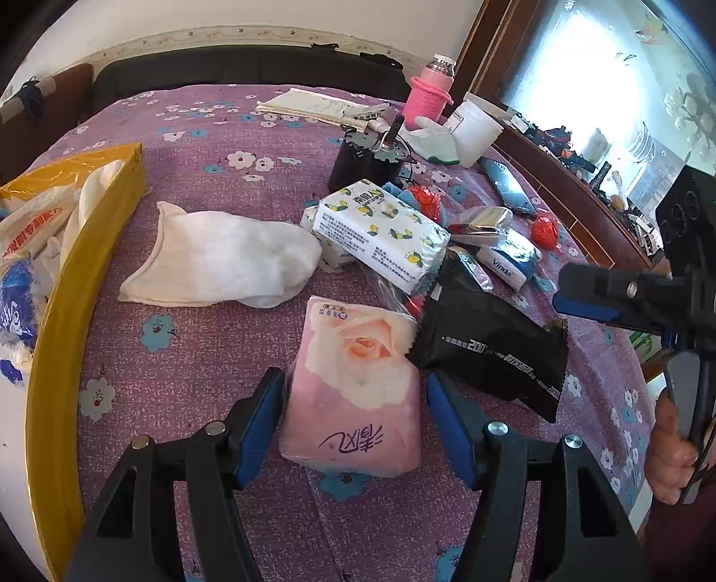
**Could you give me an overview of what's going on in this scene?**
A two-jawed gripper is positioned around a pink pack with a rose on it, with other packets, a white cloth item and a phone lying nearby. A yellow-edged box holding more items sits on the left, and a pink bottle stands toward the back. On the right, a hand holds part of a black device, with a cluttered wooden ledge and a bright window or mirror behind it.

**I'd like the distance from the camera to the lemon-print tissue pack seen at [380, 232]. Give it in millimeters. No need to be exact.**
approx. 147 millimetres

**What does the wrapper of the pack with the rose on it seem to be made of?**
Thin, glossy plastic film

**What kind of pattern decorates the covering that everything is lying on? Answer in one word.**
Floral

